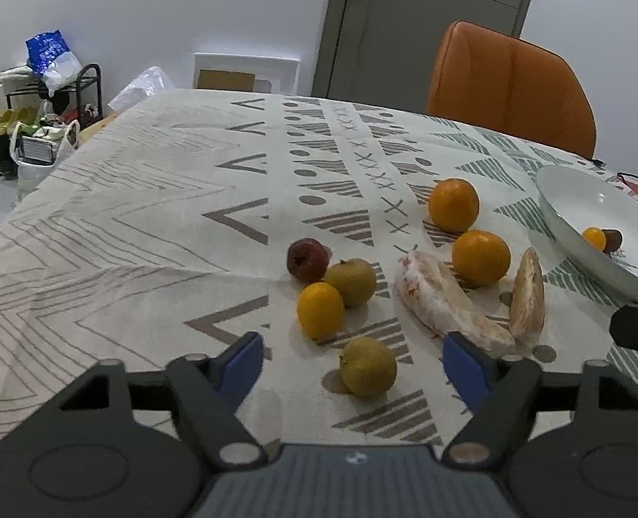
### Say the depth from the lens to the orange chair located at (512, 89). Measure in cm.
73.9 cm

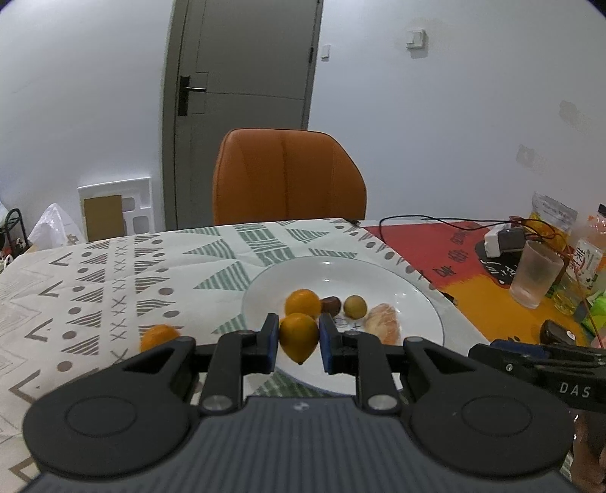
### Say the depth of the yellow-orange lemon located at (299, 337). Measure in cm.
12.9 cm

